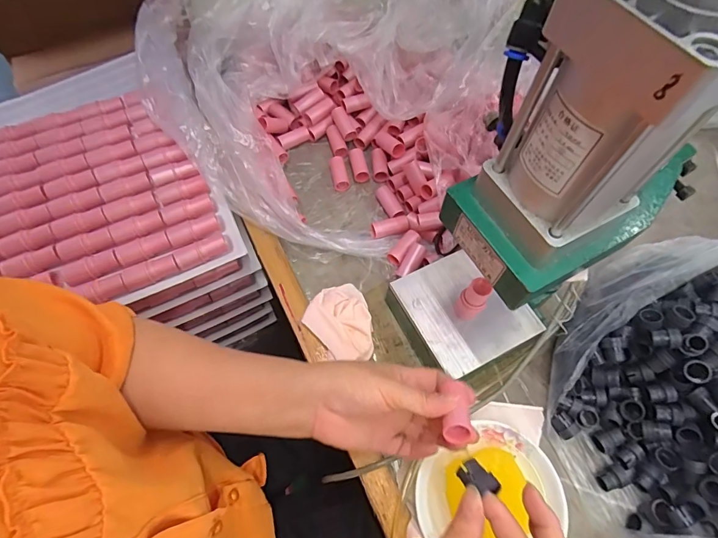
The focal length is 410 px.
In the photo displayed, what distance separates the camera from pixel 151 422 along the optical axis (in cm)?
33.3

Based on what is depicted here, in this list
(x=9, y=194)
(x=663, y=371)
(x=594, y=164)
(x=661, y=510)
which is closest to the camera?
(x=594, y=164)

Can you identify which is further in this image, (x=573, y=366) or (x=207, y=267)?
(x=207, y=267)

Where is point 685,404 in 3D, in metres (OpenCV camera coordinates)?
(0.321, 0.134, 0.405)

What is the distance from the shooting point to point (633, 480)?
400 mm

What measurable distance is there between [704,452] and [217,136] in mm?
595

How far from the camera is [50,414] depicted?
0.753 feet

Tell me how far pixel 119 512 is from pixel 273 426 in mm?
117

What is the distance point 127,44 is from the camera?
1.164 metres

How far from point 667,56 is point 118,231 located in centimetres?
49.9

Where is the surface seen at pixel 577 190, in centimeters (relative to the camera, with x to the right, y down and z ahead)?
(11.5, -4.1, 21.7)

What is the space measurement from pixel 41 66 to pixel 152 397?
1.344 metres

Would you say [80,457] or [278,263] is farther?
[278,263]

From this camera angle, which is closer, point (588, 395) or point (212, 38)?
point (588, 395)

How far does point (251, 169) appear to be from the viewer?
49.7 cm

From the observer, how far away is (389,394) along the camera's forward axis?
0.306 m

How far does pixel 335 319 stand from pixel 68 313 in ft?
0.797

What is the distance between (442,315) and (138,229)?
0.355 m

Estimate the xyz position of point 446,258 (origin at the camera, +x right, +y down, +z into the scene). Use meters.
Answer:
(0.099, -0.011, 0.468)

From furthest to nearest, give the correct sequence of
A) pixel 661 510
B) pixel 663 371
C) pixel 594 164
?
pixel 663 371 → pixel 661 510 → pixel 594 164

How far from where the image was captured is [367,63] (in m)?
0.545

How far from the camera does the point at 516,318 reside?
43.7 centimetres

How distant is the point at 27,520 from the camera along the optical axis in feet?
0.595
